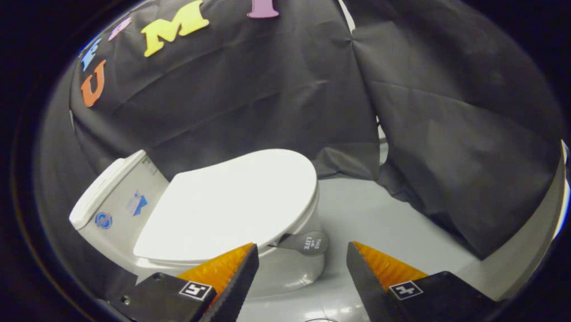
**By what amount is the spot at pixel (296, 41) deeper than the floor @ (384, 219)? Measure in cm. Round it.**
18 cm

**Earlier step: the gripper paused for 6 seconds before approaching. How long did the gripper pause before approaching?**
6 seconds.

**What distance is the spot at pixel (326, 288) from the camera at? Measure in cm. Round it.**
38 cm

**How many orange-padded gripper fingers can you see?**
Two fingers.

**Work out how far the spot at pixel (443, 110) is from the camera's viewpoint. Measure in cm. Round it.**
33 cm

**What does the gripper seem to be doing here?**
It seems to be reaching toward the toilet, perhaps to lift its lid.

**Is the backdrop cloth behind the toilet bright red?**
No, the cloth is black or dark grey.

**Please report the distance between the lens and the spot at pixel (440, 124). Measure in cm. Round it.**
36 cm

